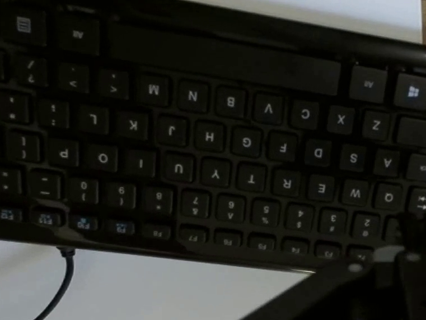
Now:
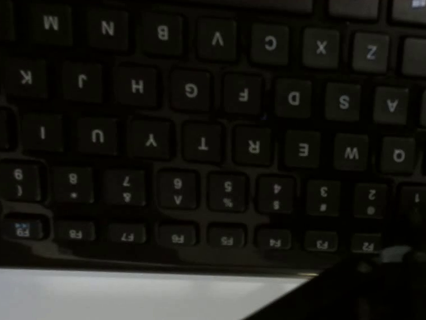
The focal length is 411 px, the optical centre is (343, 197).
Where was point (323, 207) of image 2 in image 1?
[332, 228]
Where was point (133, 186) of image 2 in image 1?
[199, 204]
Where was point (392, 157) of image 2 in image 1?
[384, 198]
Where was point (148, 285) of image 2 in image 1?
[198, 268]
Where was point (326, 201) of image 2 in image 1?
[334, 224]
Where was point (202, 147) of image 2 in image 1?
[251, 181]
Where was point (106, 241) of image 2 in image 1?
[176, 239]
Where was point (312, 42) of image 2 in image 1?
[334, 115]
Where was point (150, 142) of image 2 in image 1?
[215, 175]
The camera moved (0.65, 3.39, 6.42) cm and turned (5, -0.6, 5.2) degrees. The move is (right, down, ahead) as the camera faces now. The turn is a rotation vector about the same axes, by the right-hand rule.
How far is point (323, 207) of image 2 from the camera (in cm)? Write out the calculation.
In image 1: (332, 228)
Lens distortion: small
Without the rotation = (332, 228) rotated by (-5, 0.6, -5.2) degrees = (341, 265)
Disparity in y = 265 - 207 = 58 px
Pixels from centre = 265 - 197 = 68 px
Depth = (focal length * move down - pixels from centre * move ahead) / disparity = (411 * 3.39 - 68 * 6.42) / 58 = (1393.29 - 436.56) / 58 = 956.73 / 58 = 16.5 cm
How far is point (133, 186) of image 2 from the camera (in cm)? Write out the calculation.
In image 1: (199, 204)
Lens distortion: small
Without the rotation = (199, 204) rotated by (-5, 0.6, -5.2) degrees = (206, 253)
Disparity in x = 206 - 133 = 73 px
Pixels from centre = 206 - 343 = -137 px
Depth = (focal length * move right - pixels from centre * move ahead) / disparity = (411 * 0.65 - (-137) * 6.42) / 73 = (267.15 - (-879.54)) / 73 = 1146.69 / 73 = 15.7 cm
